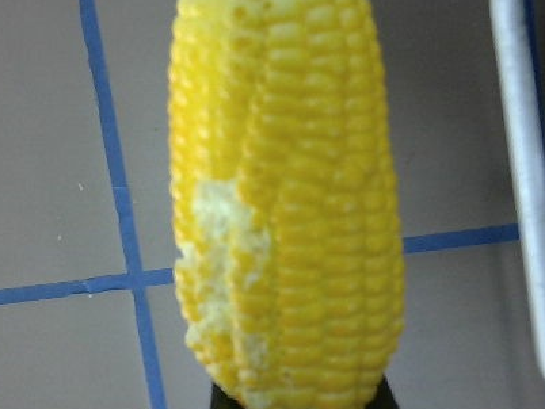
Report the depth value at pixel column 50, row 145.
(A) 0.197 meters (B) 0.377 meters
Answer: (B)
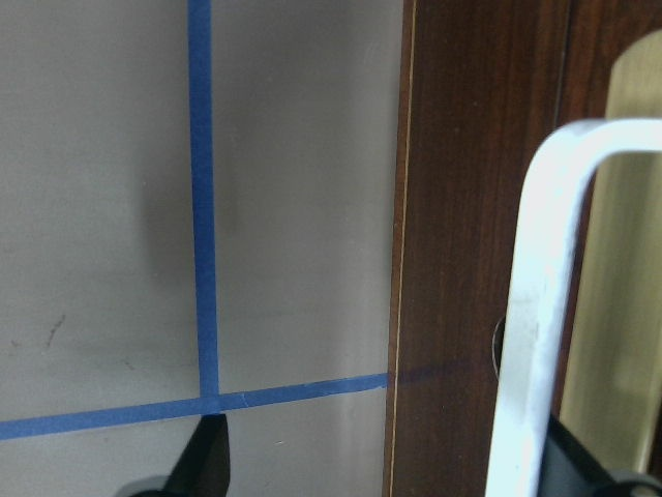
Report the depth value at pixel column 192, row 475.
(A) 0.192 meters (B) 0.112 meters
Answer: (B)
